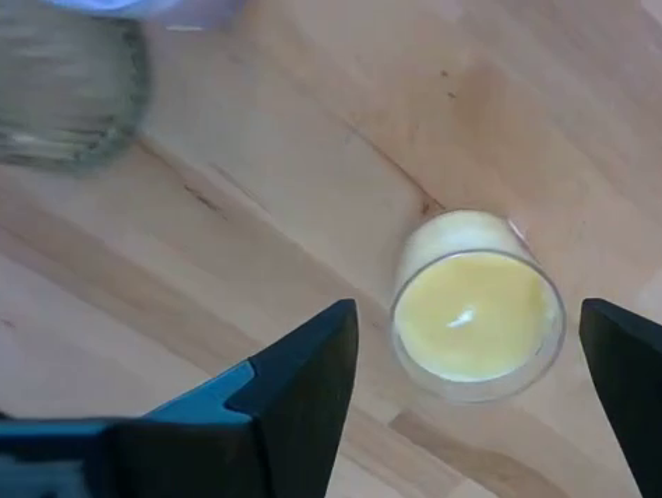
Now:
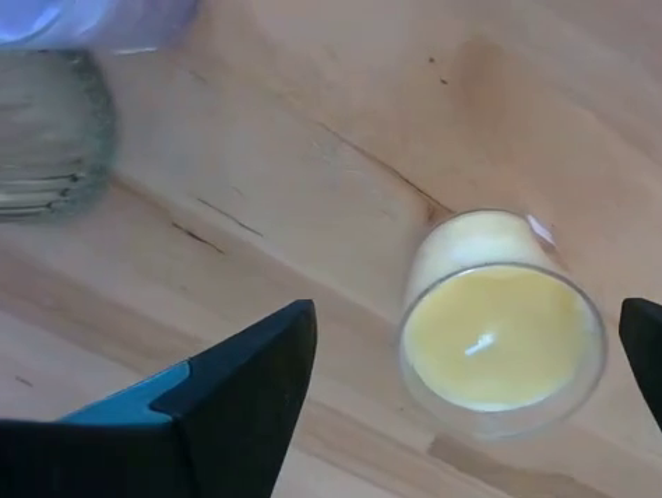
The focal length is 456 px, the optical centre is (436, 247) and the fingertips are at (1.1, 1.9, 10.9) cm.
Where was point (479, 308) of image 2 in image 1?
[462, 289]
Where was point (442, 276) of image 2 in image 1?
[436, 257]
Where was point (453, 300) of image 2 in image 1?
[442, 279]
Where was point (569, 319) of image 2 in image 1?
[535, 307]
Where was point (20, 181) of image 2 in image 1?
[51, 130]
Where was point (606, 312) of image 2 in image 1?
[566, 305]
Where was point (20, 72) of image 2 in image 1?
[72, 31]
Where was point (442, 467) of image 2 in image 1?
[400, 441]
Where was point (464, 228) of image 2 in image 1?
[454, 222]
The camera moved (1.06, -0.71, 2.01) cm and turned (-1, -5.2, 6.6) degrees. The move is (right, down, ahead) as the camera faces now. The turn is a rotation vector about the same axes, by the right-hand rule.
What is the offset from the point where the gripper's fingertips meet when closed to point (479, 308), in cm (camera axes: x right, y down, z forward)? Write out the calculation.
Match in image 1: (462, 289)
Lens distortion: small
With the camera's turn undone = (462, 289) rotated by (1, 5.2, -6.6) degrees = (508, 276)
Disparity in y = 276 - 308 = -32 px
Pixels from centre = 276 - 247 = 29 px
Depth = (focal length * move down - pixels from centre * move ahead) / disparity = (456 * (-0.71) - 29 * 2.01) / (-32) = (-323.76 - 58.29) / (-32) = -382.05 / (-32) = 11.9 cm
Right of the camera = (x - centre x) * depth / focal length = (479 - 436) * 11.9 / 456 = 1.1 cm
Down from the camera = (y - centre y) * depth / focal length = (308 - 247) * 11.9 / 456 = 1.6 cm
From the fingertips = (right, down, depth) - fingertips = (1.1, 1.6, 11.9) - (1.1, 1.9, 10.9) = (0.0, -0.3, 1.0) cm
Between the fingers? maybe
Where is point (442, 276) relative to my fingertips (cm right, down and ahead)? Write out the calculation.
Match in image 1: (436, 257)
Lens distortion: small
With the camera's turn undone = (436, 257) rotated by (1, 5.2, -6.6) degrees = (478, 247)
Disparity in x = 478 - 442 = 36 px
Pixels from centre = 478 - 436 = 42 px
Depth = (focal length * move right - pixels from centre * move ahead) / disparity = (456 * 1.06 - 42 * 2.01) / 36 = (483.36 - 84.42) / 36 = 398.94 / 36 = 11.1 cm
Right of the camera = (x - centre x) * depth / focal length = (442 - 436) * 11.1 / 456 = 0.1 cm
Down from the camera = (y - centre y) * depth / focal length = (276 - 247) * 11.1 / 456 = 0.7 cm
From the fingertips = (right, down, depth) - fingertips = (0.1, 0.7, 11.1) - (1.1, 1.9, 10.9) = (-1.0, -1.2, 0.2) cm
Between the fingers? maybe
